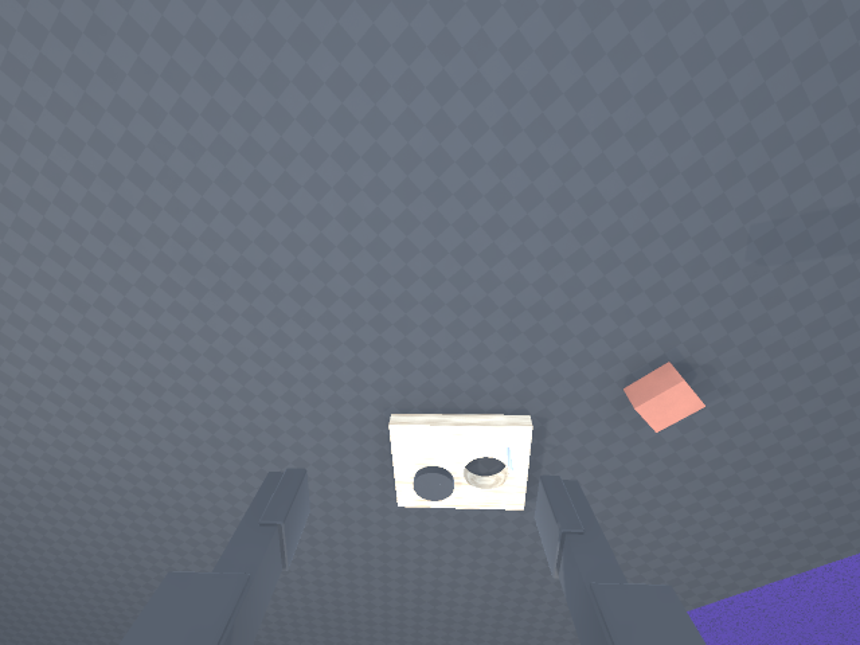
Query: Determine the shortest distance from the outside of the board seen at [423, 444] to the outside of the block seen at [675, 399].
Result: 9.3 cm
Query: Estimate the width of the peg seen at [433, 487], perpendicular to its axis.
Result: 4.4 cm
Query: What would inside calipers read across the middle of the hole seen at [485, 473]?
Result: 4.9 cm
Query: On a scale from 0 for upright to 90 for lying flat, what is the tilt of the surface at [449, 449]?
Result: 90°
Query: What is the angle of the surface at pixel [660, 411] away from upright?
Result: 90°
